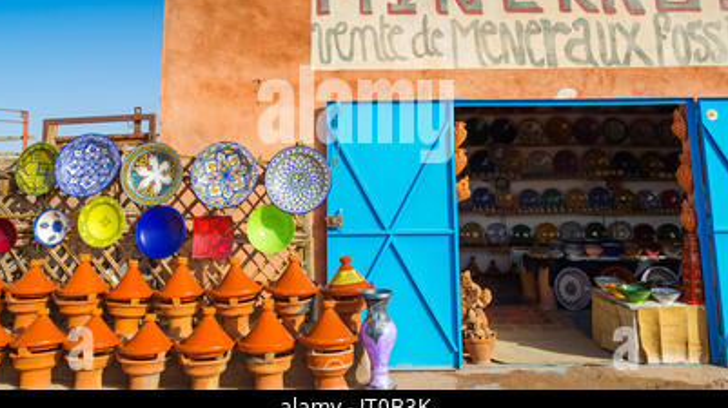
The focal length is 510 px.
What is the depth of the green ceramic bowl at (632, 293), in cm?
534.8
